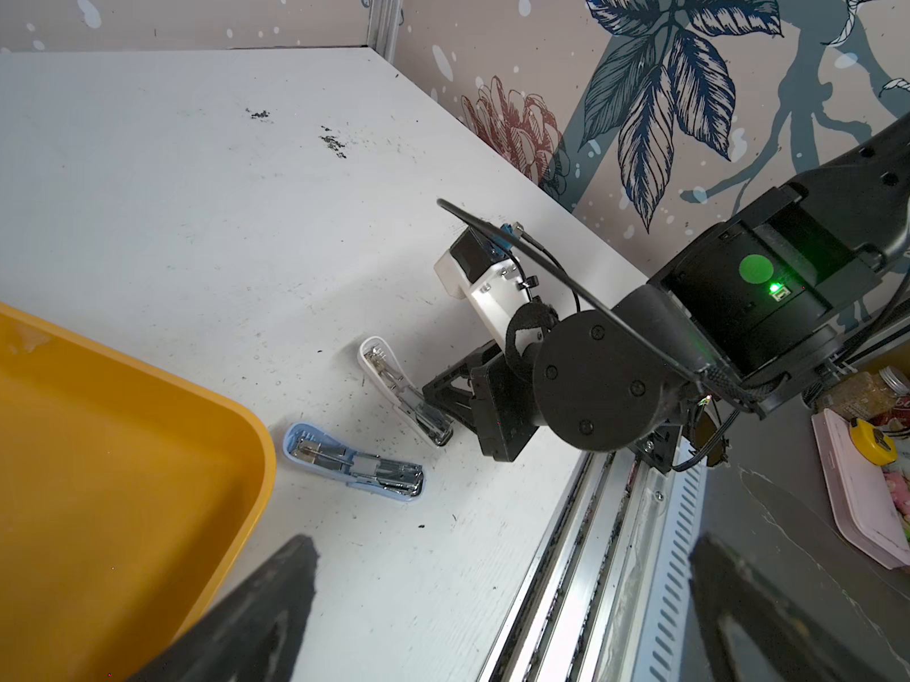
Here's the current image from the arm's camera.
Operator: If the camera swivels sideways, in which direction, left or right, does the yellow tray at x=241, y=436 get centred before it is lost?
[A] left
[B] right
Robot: [A] left
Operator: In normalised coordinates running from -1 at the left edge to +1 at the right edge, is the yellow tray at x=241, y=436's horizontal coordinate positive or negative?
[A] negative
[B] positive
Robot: [A] negative
